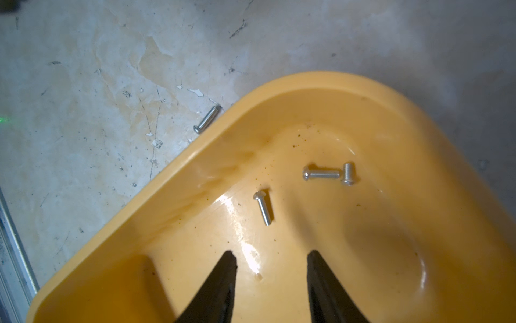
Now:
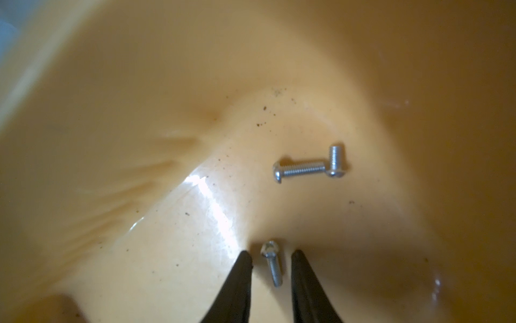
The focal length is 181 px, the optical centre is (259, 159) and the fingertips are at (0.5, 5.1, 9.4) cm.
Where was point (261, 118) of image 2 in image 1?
[296, 141]
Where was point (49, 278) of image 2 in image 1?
[140, 246]
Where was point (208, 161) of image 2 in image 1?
[258, 168]
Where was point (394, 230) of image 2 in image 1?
[390, 227]
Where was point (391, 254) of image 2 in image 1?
[389, 246]
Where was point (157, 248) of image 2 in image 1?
[215, 228]
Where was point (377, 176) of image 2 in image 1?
[379, 188]
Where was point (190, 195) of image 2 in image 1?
[243, 190]
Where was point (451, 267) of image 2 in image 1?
[433, 262]
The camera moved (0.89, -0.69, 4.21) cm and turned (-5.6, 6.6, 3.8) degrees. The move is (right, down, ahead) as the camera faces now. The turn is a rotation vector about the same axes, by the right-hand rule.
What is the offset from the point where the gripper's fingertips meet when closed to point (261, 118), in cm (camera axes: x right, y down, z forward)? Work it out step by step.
Match in image 1: (296, 141)
Lens distortion: small
Without the rotation = (296, 141) rotated by (5.6, -6.6, -3.8) degrees = (273, 122)
Shift in x = 273 - 261 = 12 px
Pixels from centre = 273 - 259 = 14 px
Depth = (focal length * move right - pixels from centre * move ahead) / shift = (181 * 0.89 - 14 * 4.21) / 12 = (161.09 - 58.94) / 12 = 102.15 / 12 = 8.5 cm
Right of the camera = (x - centre x) * depth / focal length = (261 - 259) * 8.5 / 181 = 0.1 cm
Down from the camera = (y - centre y) * depth / focal length = (118 - 159) * 8.5 / 181 = -1.9 cm
Offset = (right, down, depth) - fingertips = (0.1, -1.9, 8.5) - (0.5, 5.1, 9.4) = (-0.4, -7.0, -0.9) cm
Would the fingertips close on that exact spot? no
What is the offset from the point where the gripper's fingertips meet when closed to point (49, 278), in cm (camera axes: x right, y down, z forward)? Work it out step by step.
Match in image 1: (140, 246)
Lens distortion: small
Without the rotation = (140, 246) rotated by (5.6, -6.6, -3.8) degrees = (120, 240)
Shift in x = 120 - 49 = 71 px
Pixels from centre = 120 - 259 = -139 px
Depth = (focal length * move right - pixels from centre * move ahead) / shift = (181 * 0.89 - (-139) * 4.21) / 71 = (161.09 - (-585.19)) / 71 = 746.28 / 71 = 10.5 cm
Right of the camera ~ -12.3 cm
Down from the camera ~ 6.4 cm
Offset = (right, down, depth) - fingertips = (-12.3, 6.4, 10.5) - (0.5, 5.1, 9.4) = (-12.8, 1.3, 1.1) cm
Would the fingertips close on that exact spot? no
